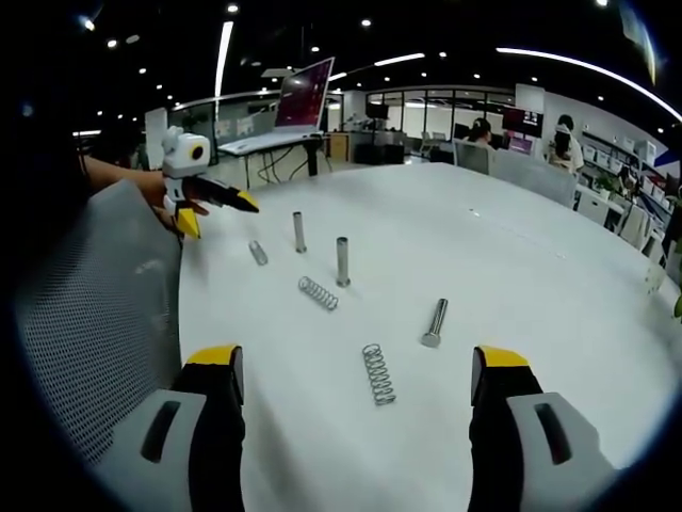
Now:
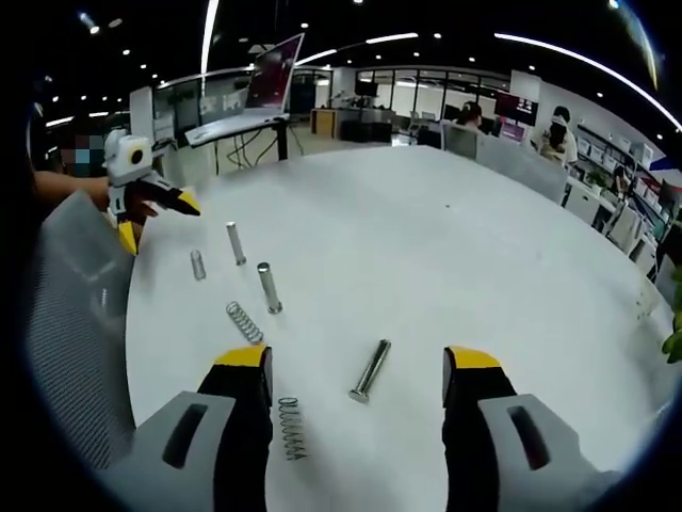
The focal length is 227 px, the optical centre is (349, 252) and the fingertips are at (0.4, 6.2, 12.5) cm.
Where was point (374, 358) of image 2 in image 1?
[438, 310]
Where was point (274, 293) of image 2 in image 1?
[346, 267]
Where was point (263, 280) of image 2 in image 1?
[339, 252]
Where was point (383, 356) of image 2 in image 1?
[444, 309]
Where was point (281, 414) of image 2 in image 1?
[368, 359]
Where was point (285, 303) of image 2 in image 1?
[351, 278]
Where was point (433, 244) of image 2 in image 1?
[464, 238]
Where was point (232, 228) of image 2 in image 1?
[298, 215]
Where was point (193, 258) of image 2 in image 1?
[252, 248]
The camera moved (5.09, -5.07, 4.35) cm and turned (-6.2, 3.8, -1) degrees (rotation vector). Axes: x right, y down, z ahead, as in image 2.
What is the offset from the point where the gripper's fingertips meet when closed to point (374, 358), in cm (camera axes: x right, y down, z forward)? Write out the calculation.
Match in image 1: (438, 310)
Lens distortion: small
With the camera's turn undone = (438, 310) rotated by (6.2, -3.8, 1) degrees = (419, 285)
Disparity in y = 285 - 358 = -73 px
Pixels from centre = 285 - 252 = 33 px
Depth = (focal length × move down - pixels from centre × move ahead) / disparity = (227 × (-5.07) - 33 × 4.35) / (-73) = (-1150.89 - 143.55) / (-73) = -1294.44 / (-73) = 17.7 cm
Right of the camera ≈ 2.1 cm
Down from the camera ≈ 9.0 cm
From the fingertips = (right, down, depth) - fingertips = (2.1, 9.0, 17.7) - (0.4, 6.2, 12.5) = (1.7, 2.8, 5.2) cm
Between the fingers? no
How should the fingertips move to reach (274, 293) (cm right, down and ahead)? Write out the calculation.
Match in image 1: (346, 267)
Lens distortion: too large to triangulate
Depth ≈ 20.0 cm
Right of the camera ≈ -7.0 cm
Down from the camera ≈ 3.8 cm
From the fingertips = (right, down, depth) - fingertips = (-7.0, 3.8, 20.0) - (0.4, 6.2, 12.5) = (-7.4, -2.4, 7.5) cm
Between the fingers? no
